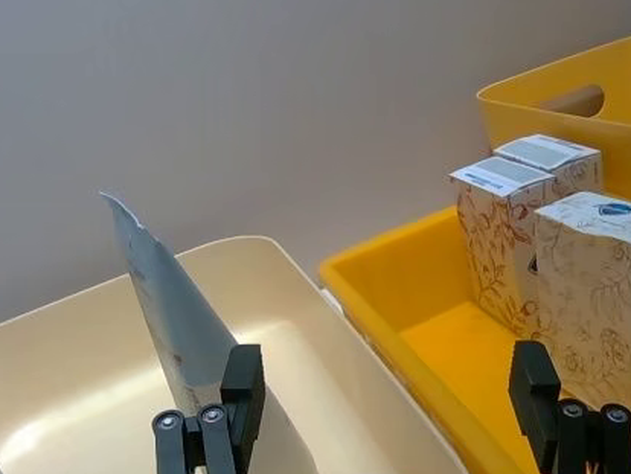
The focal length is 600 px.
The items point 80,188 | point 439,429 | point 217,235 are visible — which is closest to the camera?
point 439,429

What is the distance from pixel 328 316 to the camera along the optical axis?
12.60 inches

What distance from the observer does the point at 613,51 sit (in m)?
0.516

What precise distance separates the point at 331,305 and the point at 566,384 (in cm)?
13.0

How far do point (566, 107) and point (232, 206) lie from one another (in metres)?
0.305

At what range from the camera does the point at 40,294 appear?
45.4 cm

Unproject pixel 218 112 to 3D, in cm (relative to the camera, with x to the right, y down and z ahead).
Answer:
(-7.1, -9.2, 45.2)

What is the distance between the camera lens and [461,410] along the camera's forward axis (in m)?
0.224

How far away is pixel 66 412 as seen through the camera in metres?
0.443

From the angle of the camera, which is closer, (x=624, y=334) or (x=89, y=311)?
(x=624, y=334)

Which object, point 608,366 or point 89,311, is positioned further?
point 89,311

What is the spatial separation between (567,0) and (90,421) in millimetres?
509

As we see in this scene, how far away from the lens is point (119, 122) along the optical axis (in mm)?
436

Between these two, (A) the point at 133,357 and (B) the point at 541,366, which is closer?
(B) the point at 541,366

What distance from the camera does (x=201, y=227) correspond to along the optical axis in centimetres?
47.4

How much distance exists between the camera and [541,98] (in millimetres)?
509

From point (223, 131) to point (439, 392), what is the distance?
287 millimetres

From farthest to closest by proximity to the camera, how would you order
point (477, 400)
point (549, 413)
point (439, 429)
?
point (477, 400) > point (439, 429) > point (549, 413)

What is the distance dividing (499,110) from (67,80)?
1.007ft

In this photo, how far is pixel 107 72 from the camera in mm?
424

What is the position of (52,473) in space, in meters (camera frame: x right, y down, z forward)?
(-0.166, 0.150, 0.390)

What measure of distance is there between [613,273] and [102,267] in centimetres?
35.8

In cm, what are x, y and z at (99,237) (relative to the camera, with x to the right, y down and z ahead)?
(-15.7, 0.0, 45.5)
